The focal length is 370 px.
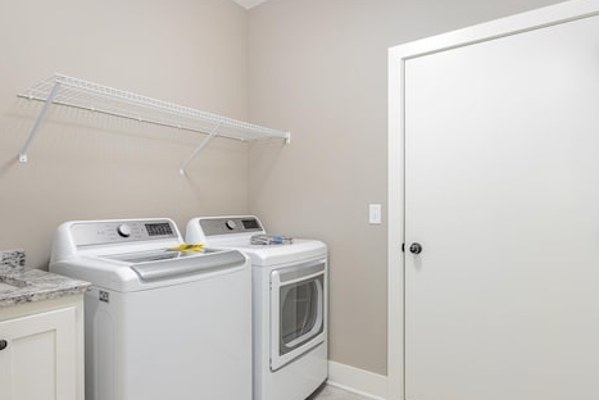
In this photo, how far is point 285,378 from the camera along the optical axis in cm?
200

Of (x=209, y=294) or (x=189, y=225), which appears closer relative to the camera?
(x=209, y=294)

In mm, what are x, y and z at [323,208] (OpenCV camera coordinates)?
(161, 59, 2484)

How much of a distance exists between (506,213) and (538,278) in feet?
1.12

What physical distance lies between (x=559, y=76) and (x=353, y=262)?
1.44 metres

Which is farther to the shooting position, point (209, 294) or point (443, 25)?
point (443, 25)

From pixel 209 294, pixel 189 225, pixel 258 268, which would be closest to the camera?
pixel 209 294

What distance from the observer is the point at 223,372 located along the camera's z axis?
5.36ft

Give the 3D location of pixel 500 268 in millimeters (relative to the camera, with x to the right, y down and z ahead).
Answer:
(1018, 350, 1885)

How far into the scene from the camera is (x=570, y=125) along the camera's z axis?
5.67ft

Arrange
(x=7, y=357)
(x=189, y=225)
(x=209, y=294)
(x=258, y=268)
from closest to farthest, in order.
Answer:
(x=7, y=357) < (x=209, y=294) < (x=258, y=268) < (x=189, y=225)

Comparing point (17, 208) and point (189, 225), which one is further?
point (189, 225)

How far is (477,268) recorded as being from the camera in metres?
1.95

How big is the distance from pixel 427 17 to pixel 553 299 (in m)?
1.62

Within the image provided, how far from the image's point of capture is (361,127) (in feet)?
7.69

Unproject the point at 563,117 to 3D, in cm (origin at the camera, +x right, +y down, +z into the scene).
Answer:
(122, -38, 174)

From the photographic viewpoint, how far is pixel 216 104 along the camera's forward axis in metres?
2.60

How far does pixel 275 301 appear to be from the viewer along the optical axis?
6.32 feet

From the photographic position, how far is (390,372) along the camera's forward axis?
218cm

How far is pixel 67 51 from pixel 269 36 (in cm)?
142

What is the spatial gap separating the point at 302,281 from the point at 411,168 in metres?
0.91

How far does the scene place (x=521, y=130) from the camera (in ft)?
6.03

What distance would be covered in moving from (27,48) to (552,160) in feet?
8.12
